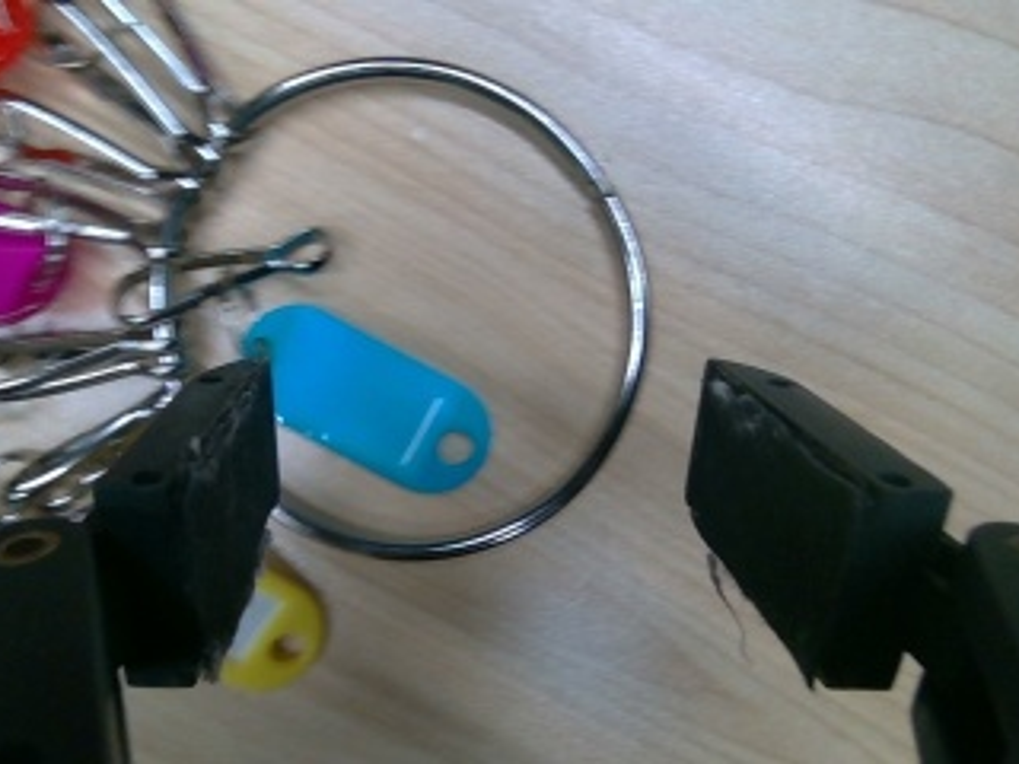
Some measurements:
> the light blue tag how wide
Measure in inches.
Maybe 0.8 inches.
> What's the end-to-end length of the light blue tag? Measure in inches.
1.9 inches or so.
